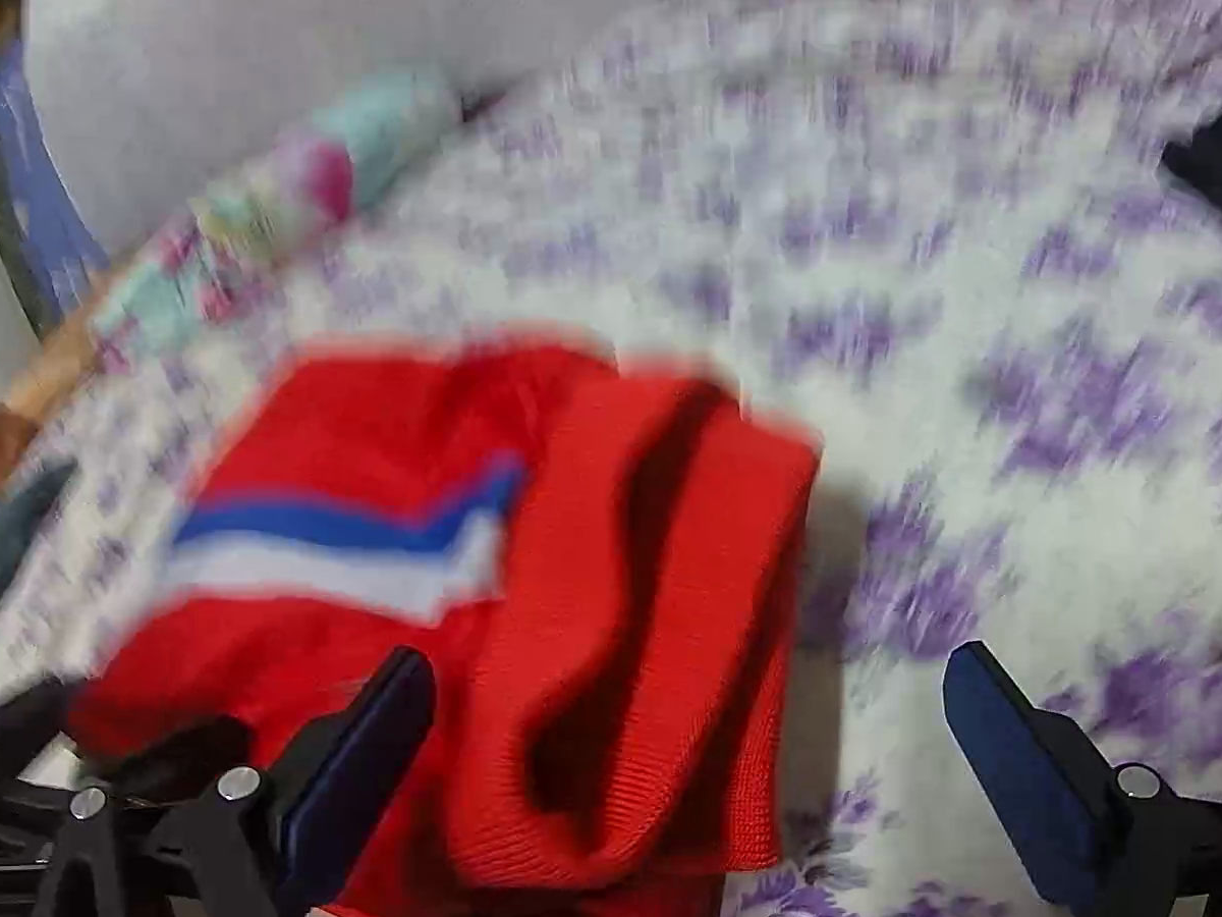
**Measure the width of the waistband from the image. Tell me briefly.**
Around 0.053 m, I'd say.

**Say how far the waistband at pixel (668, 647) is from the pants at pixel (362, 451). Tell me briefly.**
Around 0.121 m.

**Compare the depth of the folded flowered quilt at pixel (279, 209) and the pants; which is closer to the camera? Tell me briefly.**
The pants are nearer the lens.

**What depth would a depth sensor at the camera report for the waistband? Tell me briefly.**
0.105 m, roughly.

